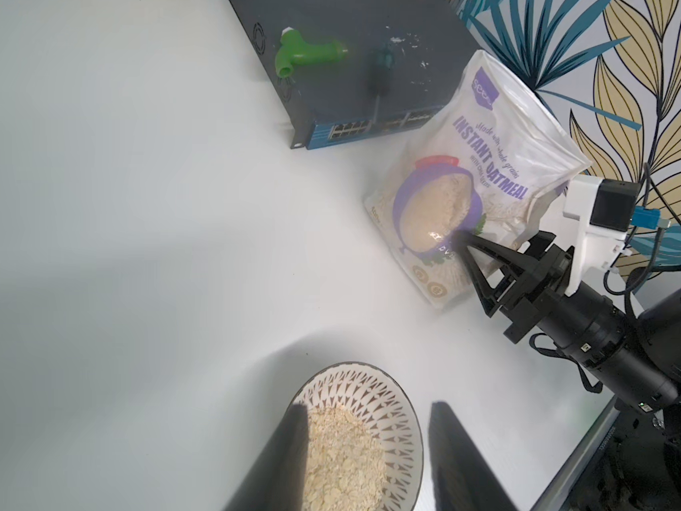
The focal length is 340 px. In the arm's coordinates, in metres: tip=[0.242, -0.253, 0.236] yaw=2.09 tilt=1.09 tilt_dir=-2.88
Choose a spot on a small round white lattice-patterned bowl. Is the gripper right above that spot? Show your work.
Small round white lattice-patterned bowl: pixel (356, 386)
Spot straight below the gripper: (246, 439)
Error right in the picture ≈ 0.078 m
Error up in the picture ≈ 0.035 m
Picture right, in the arm's axes = (cos(yaw), sin(yaw)) = (cos(2.09), sin(2.09)) = (-0.496, 0.868)
Picture up, in the arm's axes = (-sin(yaw), cos(yaw)) = (-0.868, -0.496)
Move = error right × picture right + error up × picture up = 0.078 × (-0.496, 0.868) + 0.035 × (-0.868, -0.496) = (-0.069, 0.050) m
Target = tip + move = (0.242, -0.253) + (-0.069, 0.050) = (0.173, -0.203) m
Length of the move = √((-0.069)² + 0.050²) = 0.085 m
Lined up (within 0.02 m)? 0.085 ≥ 0.02, so no
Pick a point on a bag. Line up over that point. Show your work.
Bag: pixel (479, 174)
Spot straight below the gripper: (246, 439)
Error right in the picture ≈ 0.149 m
Error up in the picture ≈ 0.191 m
Picture right, in the arm's axes = (cos(yaw), sin(yaw)) = (cos(2.09), sin(2.09)) = (-0.496, 0.868)
Picture up, in the arm's axes = (-sin(yaw), cos(yaw)) = (-0.868, -0.496)
Move = error right × picture right + error up × picture up = 0.149 × (-0.496, 0.868) + 0.191 × (-0.868, -0.496) = (-0.240, 0.035) m
Target = tip + move = (0.242, -0.253) + (-0.240, 0.035) = (0.002, -0.218) m
Length of the move = √((-0.240)² + 0.035²) = 0.243 m
Lined up to begin with (within 0.02 m)? 0.243 ≥ 0.02, so no
